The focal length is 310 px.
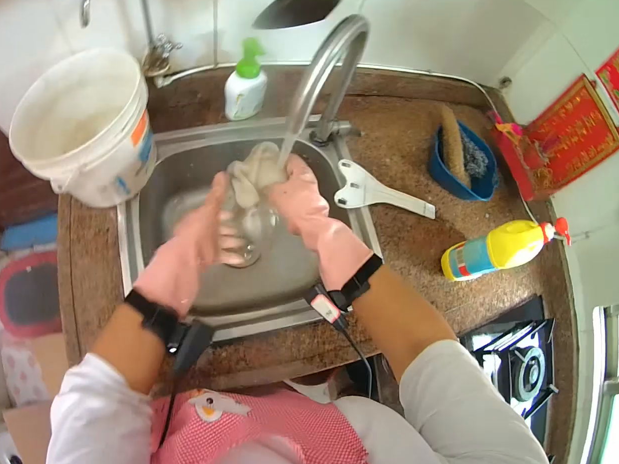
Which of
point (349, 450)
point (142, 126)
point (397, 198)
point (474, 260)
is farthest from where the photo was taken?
point (397, 198)

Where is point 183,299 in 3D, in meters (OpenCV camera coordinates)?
(-0.145, 0.079, 0.328)

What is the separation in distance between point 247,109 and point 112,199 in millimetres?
299

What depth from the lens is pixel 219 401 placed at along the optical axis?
0.271m

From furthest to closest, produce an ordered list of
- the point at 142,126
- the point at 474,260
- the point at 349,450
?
the point at 474,260 > the point at 142,126 > the point at 349,450

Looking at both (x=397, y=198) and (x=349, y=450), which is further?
(x=397, y=198)

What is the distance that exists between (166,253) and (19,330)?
1320mm

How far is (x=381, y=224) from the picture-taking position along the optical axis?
0.575 meters

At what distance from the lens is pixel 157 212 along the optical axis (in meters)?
0.585

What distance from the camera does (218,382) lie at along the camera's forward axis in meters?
0.419

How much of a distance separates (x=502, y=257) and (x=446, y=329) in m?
0.199

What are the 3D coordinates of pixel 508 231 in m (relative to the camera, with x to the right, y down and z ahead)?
(0.322, -0.001, 0.413)

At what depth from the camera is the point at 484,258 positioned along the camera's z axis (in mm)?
467

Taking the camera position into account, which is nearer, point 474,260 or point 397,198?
point 474,260

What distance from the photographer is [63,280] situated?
39.0cm

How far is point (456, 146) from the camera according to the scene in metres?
0.586

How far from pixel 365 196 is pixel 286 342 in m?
0.300

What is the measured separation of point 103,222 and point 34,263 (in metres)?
1.088

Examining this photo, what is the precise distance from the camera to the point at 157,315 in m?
0.295

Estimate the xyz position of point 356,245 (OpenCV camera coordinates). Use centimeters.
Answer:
(5.6, 1.6, 36.2)

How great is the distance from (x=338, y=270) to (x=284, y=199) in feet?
0.366

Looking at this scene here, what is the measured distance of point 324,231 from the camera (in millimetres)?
361
